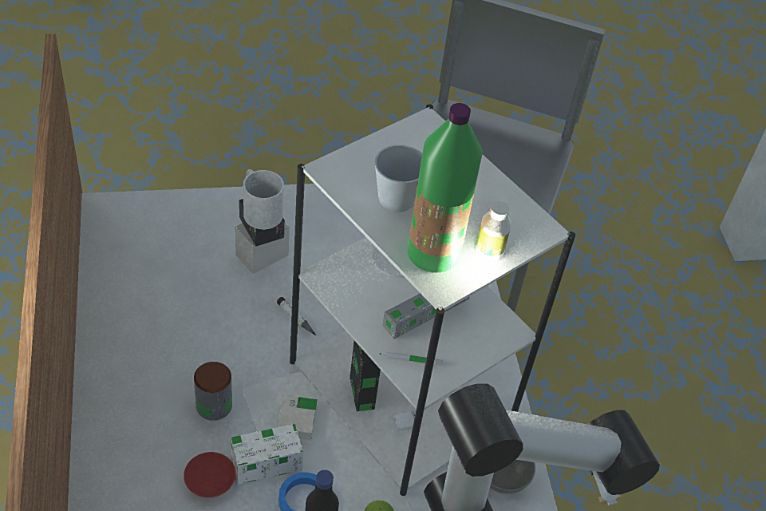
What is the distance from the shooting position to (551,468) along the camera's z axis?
119.46 inches

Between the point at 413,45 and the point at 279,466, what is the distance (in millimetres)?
2384

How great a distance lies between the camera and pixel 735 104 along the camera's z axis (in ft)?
13.518

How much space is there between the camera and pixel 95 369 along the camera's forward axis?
2.308m

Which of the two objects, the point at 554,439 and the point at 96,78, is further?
the point at 96,78

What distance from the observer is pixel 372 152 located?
77.09 inches

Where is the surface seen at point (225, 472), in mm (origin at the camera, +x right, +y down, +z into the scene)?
(-309, 425, 2171)

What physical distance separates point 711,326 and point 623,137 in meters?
0.846

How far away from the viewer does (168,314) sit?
2416 millimetres

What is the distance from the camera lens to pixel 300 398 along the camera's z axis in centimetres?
227.0

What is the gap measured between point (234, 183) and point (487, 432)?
2.112m

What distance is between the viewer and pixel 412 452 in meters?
2.051

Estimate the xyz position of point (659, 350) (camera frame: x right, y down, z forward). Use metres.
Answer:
(0.833, 0.287, 3.333)

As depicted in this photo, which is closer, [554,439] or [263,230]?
[554,439]

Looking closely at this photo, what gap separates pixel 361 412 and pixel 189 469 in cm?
36.8

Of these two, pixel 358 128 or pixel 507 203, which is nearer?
pixel 507 203

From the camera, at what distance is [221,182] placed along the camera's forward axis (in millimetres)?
3632
